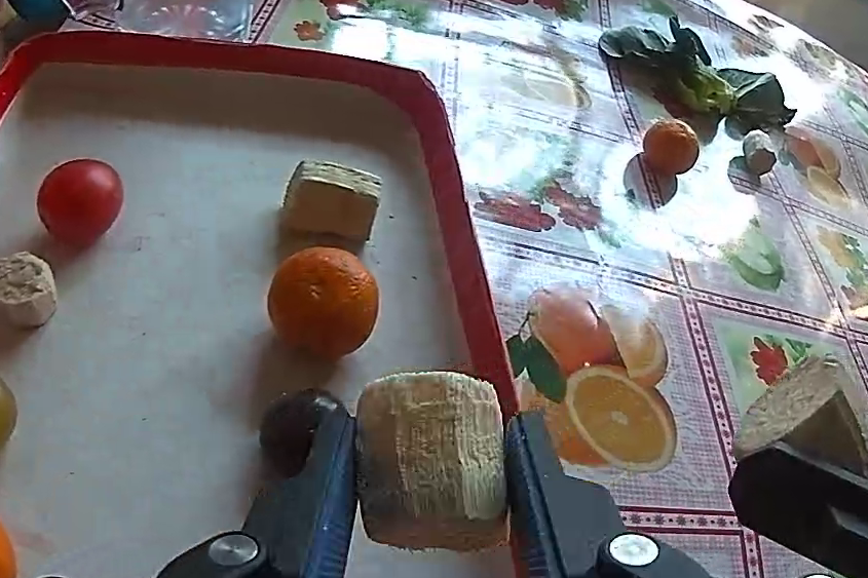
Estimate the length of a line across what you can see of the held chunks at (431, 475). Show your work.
True span ≈ 3.3 cm
Edges: (428, 370), (434, 549)
Span in the image = √((434 - 428)² + (549 - 370)²) = 179 px
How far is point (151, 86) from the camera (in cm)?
27.5
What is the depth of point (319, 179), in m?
0.23
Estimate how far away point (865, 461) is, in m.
0.10
